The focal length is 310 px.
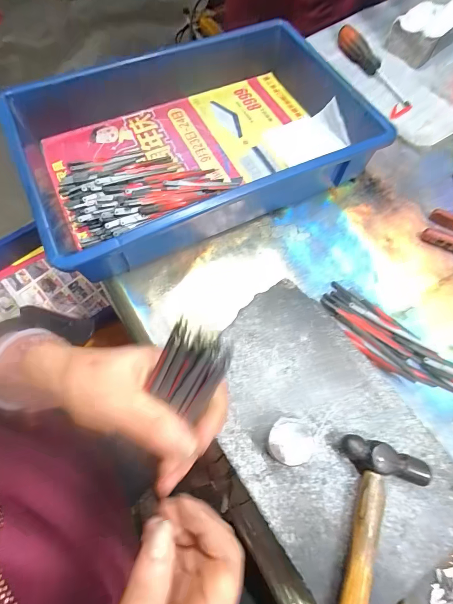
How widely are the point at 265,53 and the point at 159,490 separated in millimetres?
599

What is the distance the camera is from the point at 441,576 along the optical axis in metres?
0.26

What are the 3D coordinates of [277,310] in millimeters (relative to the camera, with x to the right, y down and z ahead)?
(50, 8, 298)

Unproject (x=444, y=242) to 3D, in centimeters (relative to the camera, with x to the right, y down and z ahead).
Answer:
(27.7, -7.6, 39.0)

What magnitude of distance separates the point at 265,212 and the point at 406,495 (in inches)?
13.22

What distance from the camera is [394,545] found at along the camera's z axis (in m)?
0.23

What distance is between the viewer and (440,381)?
0.32 m

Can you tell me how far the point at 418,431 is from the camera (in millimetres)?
257

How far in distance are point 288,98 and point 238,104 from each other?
0.284 feet

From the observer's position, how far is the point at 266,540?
0.942 ft

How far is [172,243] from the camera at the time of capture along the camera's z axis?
1.276ft

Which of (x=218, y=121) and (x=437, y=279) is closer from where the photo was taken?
(x=437, y=279)

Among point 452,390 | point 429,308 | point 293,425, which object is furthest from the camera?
point 429,308

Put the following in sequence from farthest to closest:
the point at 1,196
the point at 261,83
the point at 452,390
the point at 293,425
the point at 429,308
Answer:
the point at 1,196, the point at 261,83, the point at 429,308, the point at 452,390, the point at 293,425

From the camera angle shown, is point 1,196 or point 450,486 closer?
point 450,486

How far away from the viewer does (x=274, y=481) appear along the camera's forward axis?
0.24 m

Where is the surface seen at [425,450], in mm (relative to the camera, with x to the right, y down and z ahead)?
(163, 122, 251)

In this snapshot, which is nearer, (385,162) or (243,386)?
(243,386)

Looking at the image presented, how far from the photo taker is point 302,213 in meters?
0.42

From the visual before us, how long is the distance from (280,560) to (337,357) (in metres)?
0.19

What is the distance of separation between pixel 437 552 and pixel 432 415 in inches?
5.08

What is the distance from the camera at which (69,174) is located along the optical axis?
41.8cm

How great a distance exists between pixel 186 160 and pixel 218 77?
0.591 feet
